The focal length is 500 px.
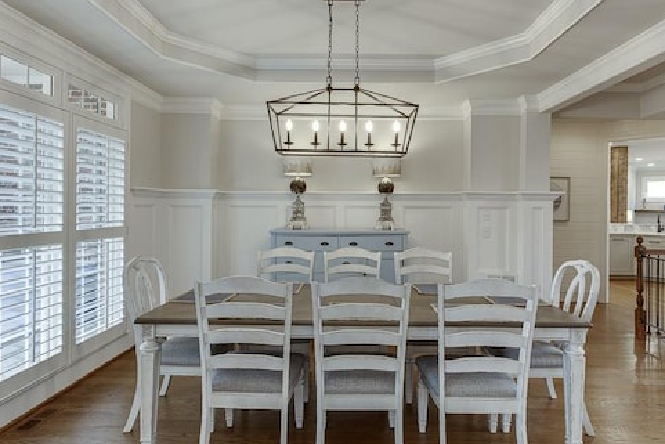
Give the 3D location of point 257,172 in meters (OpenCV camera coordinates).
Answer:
(-0.86, -0.58, 5.78)

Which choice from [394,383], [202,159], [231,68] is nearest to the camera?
[394,383]

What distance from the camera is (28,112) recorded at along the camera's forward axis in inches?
127

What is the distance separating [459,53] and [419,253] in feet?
5.97

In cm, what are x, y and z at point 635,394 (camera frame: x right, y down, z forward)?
(223, 127, 367)

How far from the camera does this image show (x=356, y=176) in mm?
5772

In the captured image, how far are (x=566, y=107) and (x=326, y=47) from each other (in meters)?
2.82

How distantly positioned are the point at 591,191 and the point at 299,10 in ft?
18.6

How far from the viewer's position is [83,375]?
4.00 metres

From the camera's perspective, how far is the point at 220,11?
3.52m

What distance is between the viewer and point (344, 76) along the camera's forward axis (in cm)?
467

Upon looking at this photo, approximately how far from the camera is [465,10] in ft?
11.2

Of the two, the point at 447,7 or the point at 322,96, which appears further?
the point at 322,96

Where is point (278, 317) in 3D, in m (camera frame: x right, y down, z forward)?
(-0.27, 0.47, 2.48)

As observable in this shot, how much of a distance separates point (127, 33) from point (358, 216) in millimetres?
3124

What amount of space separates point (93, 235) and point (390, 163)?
3113 millimetres

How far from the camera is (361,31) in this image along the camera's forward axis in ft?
12.7

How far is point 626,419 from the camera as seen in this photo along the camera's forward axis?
3.24 metres

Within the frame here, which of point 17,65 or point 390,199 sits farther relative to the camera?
point 390,199

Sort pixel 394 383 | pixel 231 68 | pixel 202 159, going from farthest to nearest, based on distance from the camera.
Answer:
pixel 202 159
pixel 231 68
pixel 394 383

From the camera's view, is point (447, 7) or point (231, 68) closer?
point (447, 7)

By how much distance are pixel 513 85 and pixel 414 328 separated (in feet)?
10.0

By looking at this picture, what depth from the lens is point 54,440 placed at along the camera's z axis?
2.97 m
